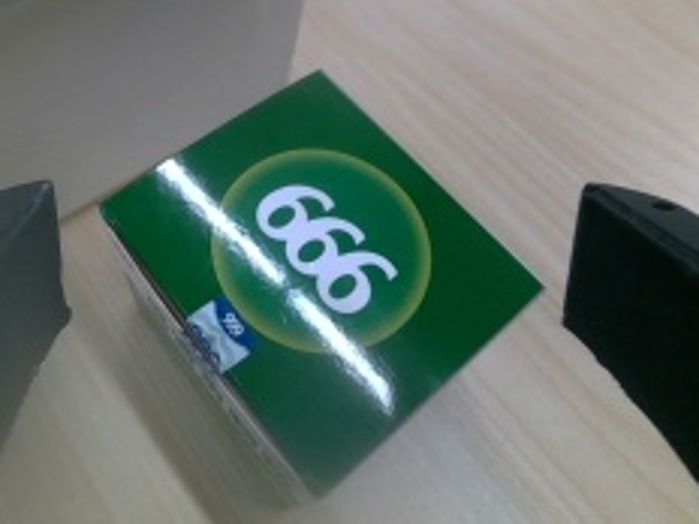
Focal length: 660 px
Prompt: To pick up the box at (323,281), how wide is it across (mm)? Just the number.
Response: 75

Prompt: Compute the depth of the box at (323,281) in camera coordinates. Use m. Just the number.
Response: 0.157

